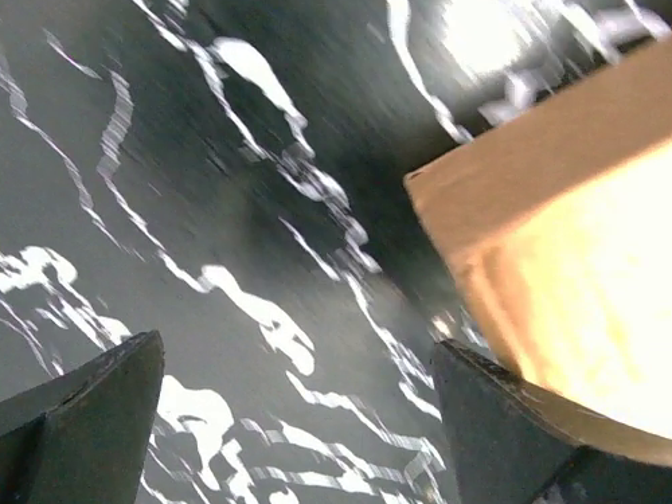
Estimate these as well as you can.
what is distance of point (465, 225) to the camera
11.4 centimetres
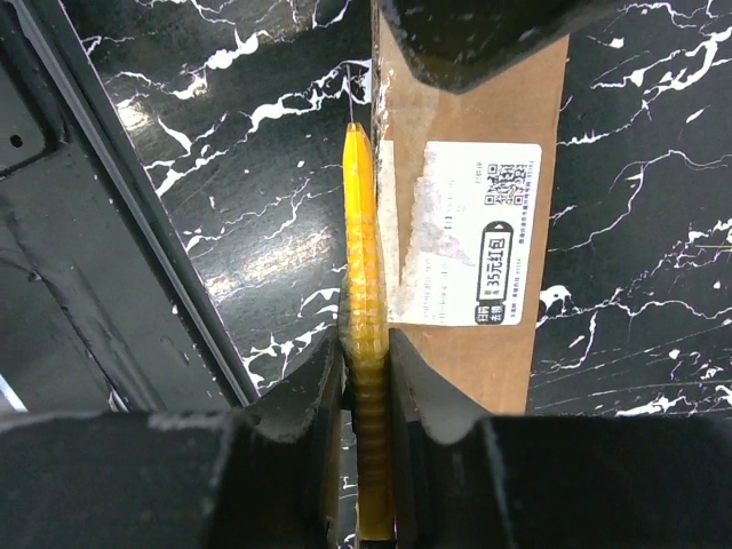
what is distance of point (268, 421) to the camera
7.4 centimetres
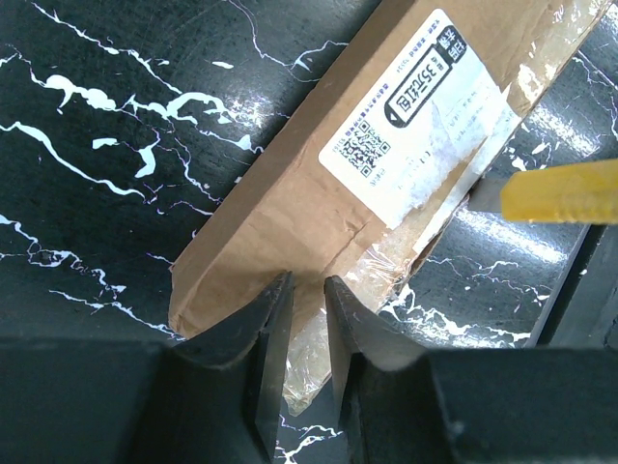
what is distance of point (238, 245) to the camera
13.7 centimetres
